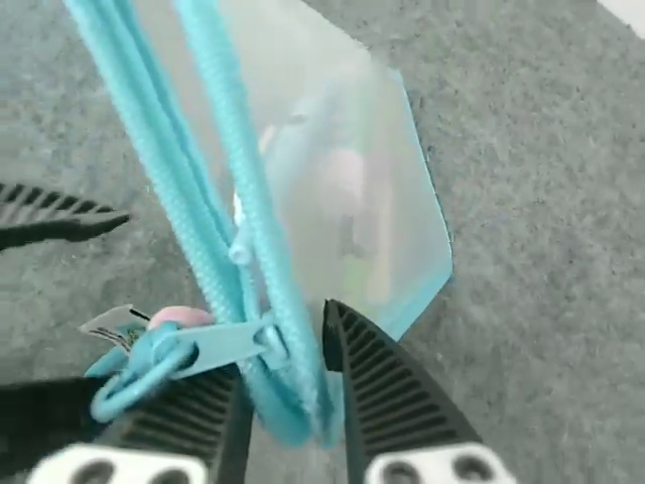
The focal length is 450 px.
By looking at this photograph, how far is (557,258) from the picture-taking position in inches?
11.10

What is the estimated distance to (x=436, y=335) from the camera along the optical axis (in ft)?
0.855

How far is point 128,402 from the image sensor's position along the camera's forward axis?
0.281 feet

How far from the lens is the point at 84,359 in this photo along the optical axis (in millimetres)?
230

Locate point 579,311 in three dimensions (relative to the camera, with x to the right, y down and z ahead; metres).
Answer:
(0.150, 0.041, 0.276)

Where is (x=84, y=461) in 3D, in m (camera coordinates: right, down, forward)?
(-0.040, 0.035, 0.073)

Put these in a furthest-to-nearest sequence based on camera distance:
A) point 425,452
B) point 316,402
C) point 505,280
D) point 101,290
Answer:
point 505,280 → point 101,290 → point 316,402 → point 425,452

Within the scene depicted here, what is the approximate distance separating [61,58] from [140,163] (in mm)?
78

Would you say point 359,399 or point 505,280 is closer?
point 359,399

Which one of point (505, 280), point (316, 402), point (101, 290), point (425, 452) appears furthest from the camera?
point (505, 280)

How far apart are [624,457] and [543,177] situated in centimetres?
17.0

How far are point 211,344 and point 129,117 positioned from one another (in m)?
0.048

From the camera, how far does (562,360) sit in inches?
10.55

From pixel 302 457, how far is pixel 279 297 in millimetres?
166

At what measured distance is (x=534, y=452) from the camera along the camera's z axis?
0.253 meters

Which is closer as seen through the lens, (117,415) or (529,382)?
(117,415)

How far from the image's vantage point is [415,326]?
0.854 ft

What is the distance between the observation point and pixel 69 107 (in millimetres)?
257

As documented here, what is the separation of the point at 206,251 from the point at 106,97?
213 mm

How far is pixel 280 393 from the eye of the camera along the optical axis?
10.9 cm

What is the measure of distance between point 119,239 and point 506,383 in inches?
9.04

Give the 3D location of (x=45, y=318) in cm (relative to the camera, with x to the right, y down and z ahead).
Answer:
(-14.6, 3.8, 23.2)

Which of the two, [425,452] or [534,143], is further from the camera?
[534,143]
